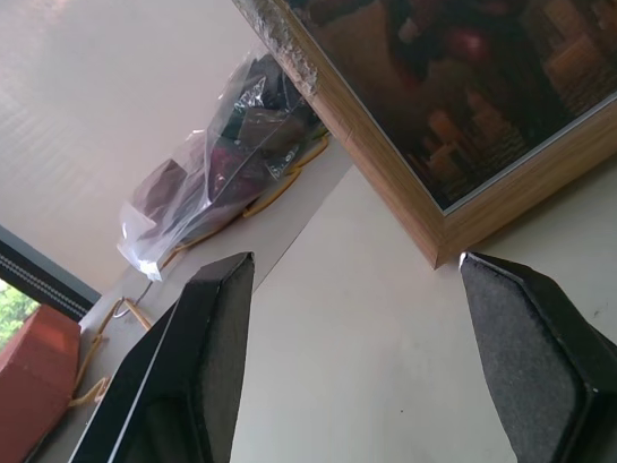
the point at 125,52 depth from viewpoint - 29.1 in
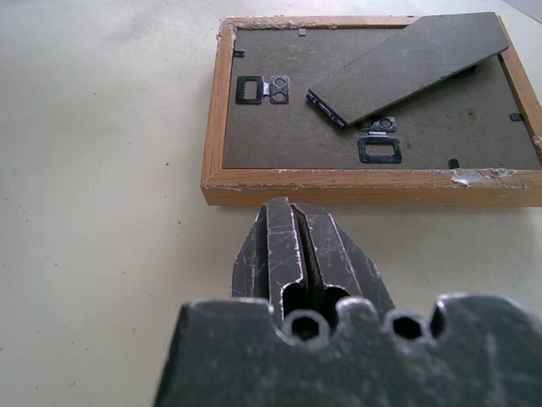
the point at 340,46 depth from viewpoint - 7.8 in
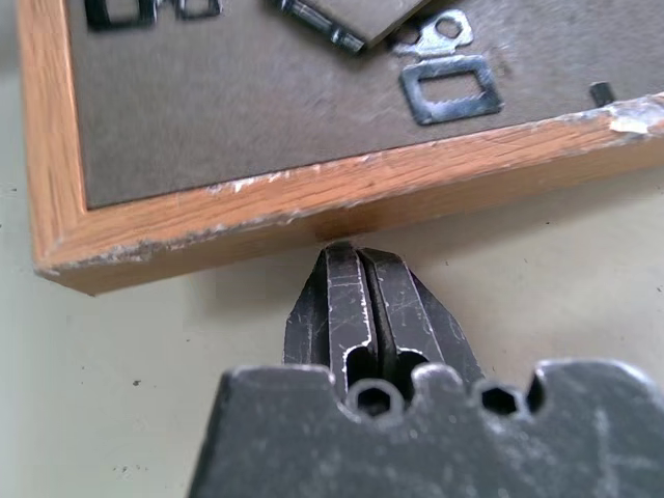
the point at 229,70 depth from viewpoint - 3.6 in
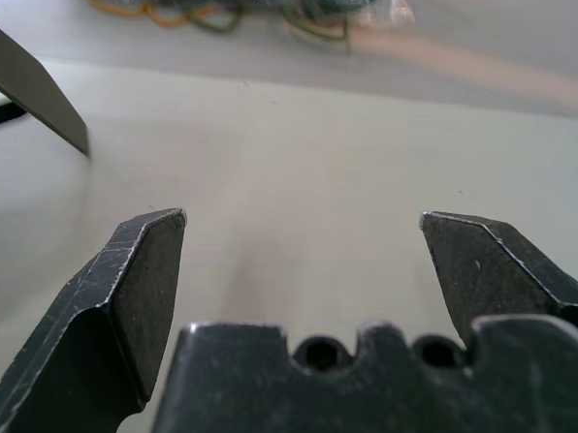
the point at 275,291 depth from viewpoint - 5.2 in
